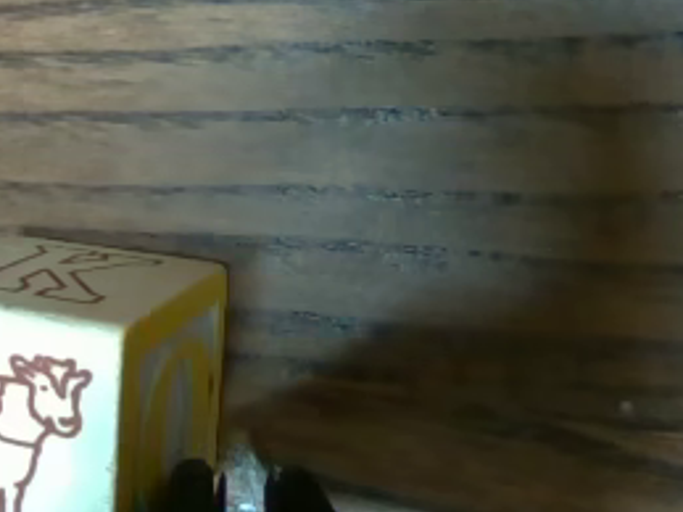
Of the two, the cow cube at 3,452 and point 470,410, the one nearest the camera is the cow cube at 3,452.
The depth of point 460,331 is 4.0 in.
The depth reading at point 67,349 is 3.1 in.
